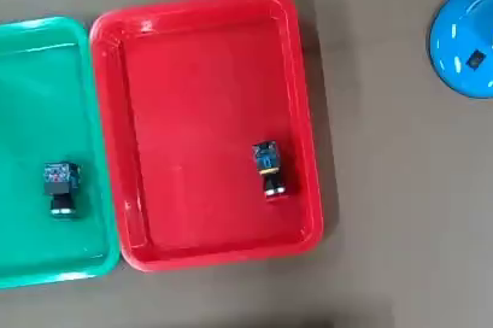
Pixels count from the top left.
[request] Check whether the width of the red tray at pixel (x=200, y=77) is under 60 cm. Write 1 for yes and 0 for no.
[reply] 1
[request] Looking at this photo, what's the depth of the red tray at pixel (x=200, y=77)? Round it. Answer in a sentence.
[reply] From the viewpoint of this photo, the red tray at pixel (x=200, y=77) is 61 cm away.
